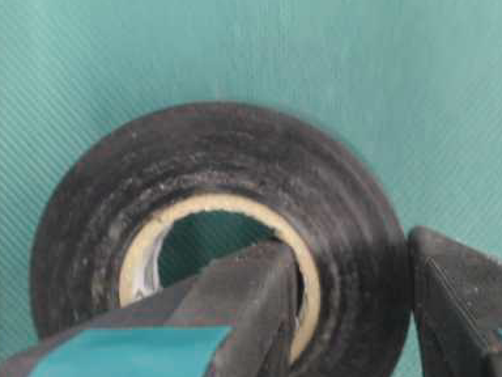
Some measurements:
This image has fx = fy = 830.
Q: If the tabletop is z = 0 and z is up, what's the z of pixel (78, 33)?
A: 0.0 cm.
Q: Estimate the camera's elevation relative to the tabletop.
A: 17.9 cm.
